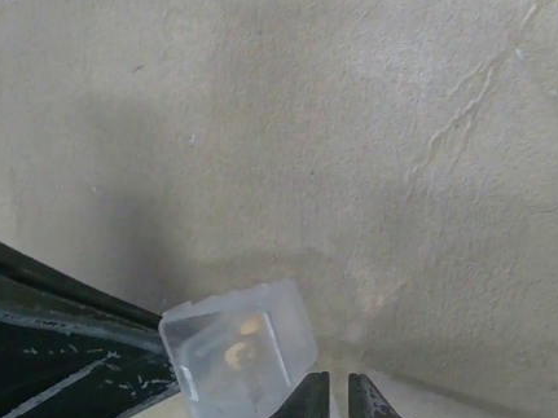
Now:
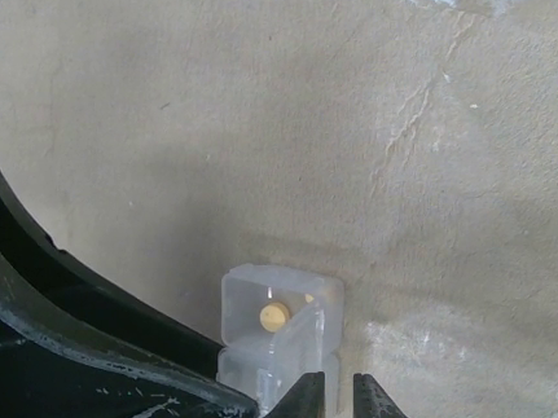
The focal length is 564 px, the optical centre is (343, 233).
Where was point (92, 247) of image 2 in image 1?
[46, 238]
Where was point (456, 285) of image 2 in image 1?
[511, 318]
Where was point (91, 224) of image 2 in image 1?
[44, 210]
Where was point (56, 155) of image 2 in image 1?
out of view
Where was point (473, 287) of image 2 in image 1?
[533, 323]
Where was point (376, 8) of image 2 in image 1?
out of view
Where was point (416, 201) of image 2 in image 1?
[465, 210]
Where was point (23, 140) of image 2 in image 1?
out of view
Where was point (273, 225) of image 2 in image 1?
[275, 228]
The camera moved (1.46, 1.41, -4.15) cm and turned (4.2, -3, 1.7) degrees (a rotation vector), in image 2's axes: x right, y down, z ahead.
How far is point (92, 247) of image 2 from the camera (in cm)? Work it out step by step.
Same point in image 1: (46, 238)
Lens distortion: small
Without the rotation = (46, 238) rotated by (-4.2, 3, -1.7) degrees = (83, 287)
Shift in y = 287 - 247 = 40 px
Pixels from centre = 287 - 233 = 54 px
Depth = (focal length * move down - pixels from centre * move ahead) / shift = (564 * 1.41 - 54 * (-4.15)) / 40 = (795.24 - (-224.1)) / 40 = 1019.34 / 40 = 25.5 cm
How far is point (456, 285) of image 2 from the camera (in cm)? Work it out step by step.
Same point in image 1: (511, 318)
Lens distortion: small
Without the rotation = (511, 318) rotated by (-4.2, 3, -1.7) degrees = (549, 357)
Shift in x = 549 - 456 = 93 px
Pixels from centre = 549 - 343 = 206 px
Depth = (focal length * move right - pixels from centre * move ahead) / shift = (564 * 1.46 - 206 * (-4.15)) / 93 = (823.44 - (-854.9)) / 93 = 1678.34 / 93 = 18.0 cm
